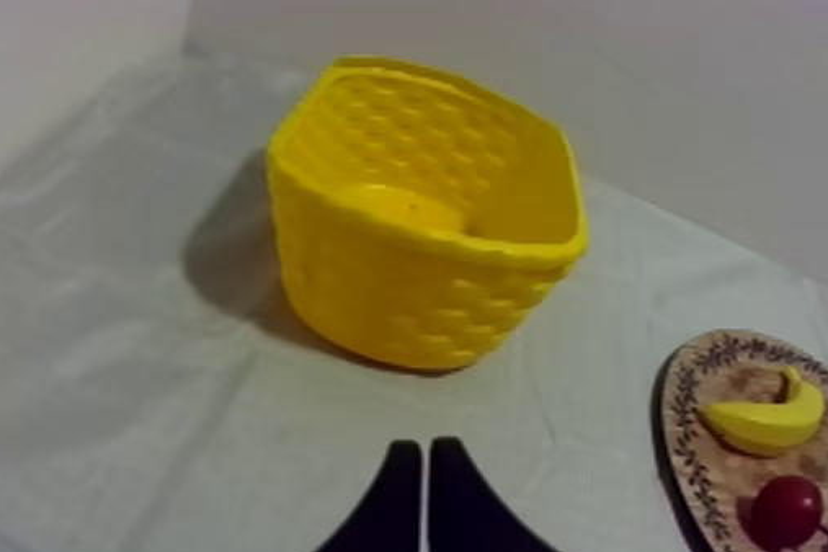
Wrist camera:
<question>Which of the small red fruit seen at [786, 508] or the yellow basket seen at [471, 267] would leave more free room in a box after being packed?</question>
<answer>The small red fruit</answer>
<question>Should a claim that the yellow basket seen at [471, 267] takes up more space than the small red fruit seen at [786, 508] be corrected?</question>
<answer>No</answer>
